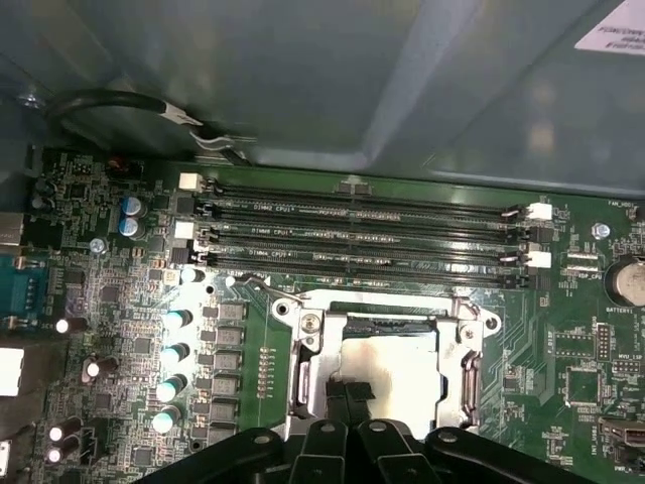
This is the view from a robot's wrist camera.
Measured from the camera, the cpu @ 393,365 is 0.169 metres away.
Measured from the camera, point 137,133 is 0.152 metres away.
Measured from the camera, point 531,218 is 0.170 metres away.
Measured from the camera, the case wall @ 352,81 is 0.112 metres away.
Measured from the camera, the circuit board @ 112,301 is 0.171 metres away.
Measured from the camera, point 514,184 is 0.181 metres away.
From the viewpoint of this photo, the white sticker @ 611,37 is 0.080 metres away.
